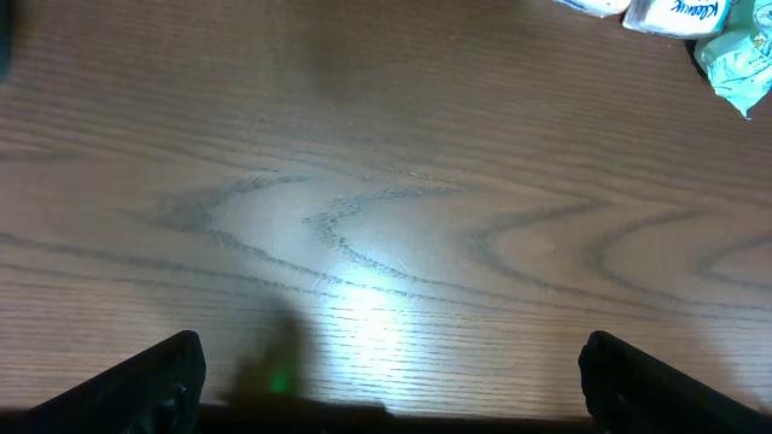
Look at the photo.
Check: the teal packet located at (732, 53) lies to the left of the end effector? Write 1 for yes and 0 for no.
0
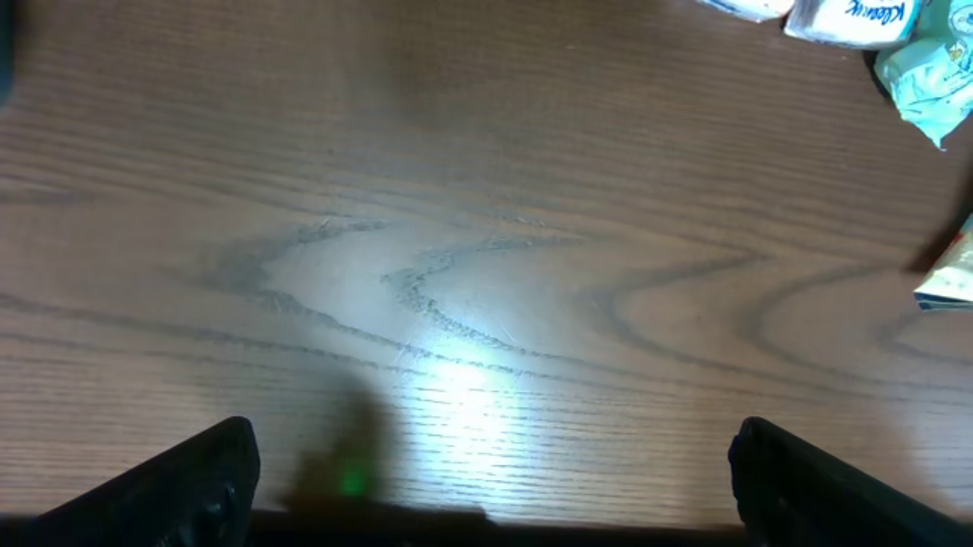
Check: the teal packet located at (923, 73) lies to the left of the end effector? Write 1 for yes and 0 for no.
0
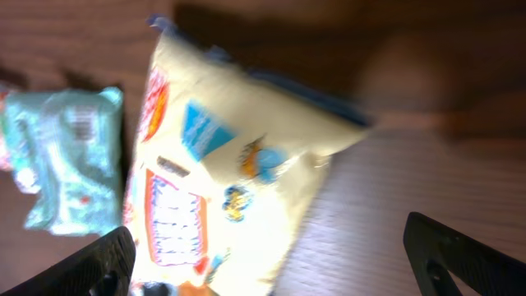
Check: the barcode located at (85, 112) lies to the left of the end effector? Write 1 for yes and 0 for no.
1
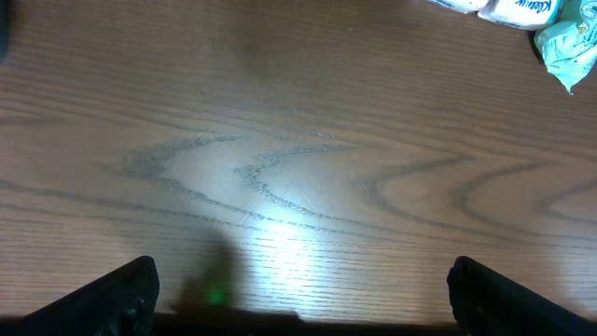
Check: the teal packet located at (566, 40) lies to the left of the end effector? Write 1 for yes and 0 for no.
0
